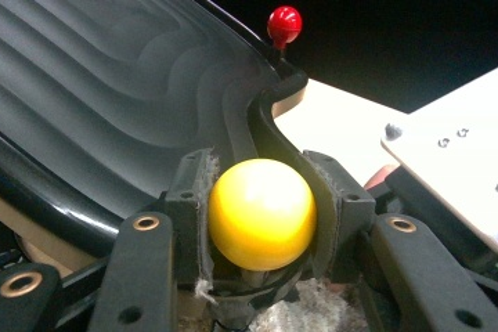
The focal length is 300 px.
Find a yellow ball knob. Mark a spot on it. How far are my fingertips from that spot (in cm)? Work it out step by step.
Where the fingertips would meet: pixel (254, 186), depth ≈ 11.4 cm
Yellow ball knob: pixel (262, 212), depth ≈ 8.3 cm
Forward = object depth − fingertip depth = 8.3 − 11.4 = -3.1 cm
Right of the fingertips ≈ 0.0 cm
Down from the fingertips ≈ 0.5 cm
Total distance = √(forward² + right² + down²) = √((-3.1)² + 0.0² + 0.5²) = 3.1 cm
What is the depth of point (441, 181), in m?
0.095
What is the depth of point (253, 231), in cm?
8.2
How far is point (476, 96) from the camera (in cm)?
10.3
